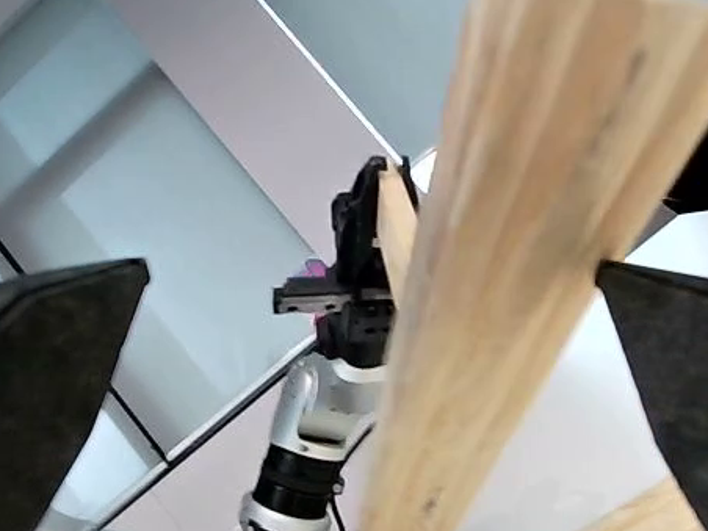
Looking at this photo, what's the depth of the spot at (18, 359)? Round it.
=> 6 cm.
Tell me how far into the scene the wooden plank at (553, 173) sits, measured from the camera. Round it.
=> 9 cm.
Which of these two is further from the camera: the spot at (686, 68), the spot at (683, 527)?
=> The spot at (683, 527).
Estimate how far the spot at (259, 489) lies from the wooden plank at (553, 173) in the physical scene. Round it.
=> 36 cm.
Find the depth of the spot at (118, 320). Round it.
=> 8 cm.
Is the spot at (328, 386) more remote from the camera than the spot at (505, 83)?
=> Yep.
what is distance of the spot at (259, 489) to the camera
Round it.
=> 37 cm.
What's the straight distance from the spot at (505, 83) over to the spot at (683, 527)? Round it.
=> 34 cm.
